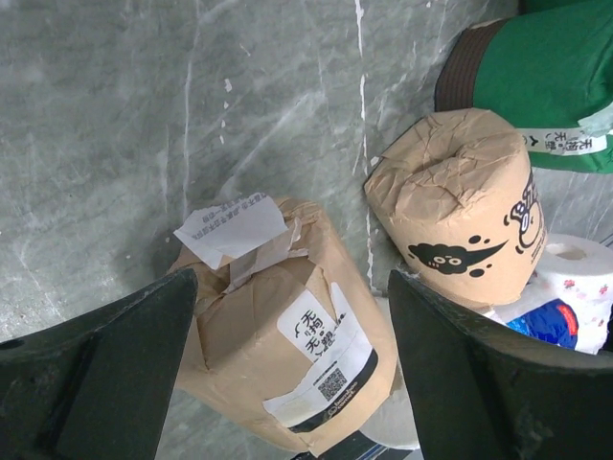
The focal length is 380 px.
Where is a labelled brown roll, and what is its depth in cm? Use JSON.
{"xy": [278, 355], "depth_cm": 16.0}
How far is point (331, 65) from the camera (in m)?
0.25
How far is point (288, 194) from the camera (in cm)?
25.8
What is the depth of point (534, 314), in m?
0.36
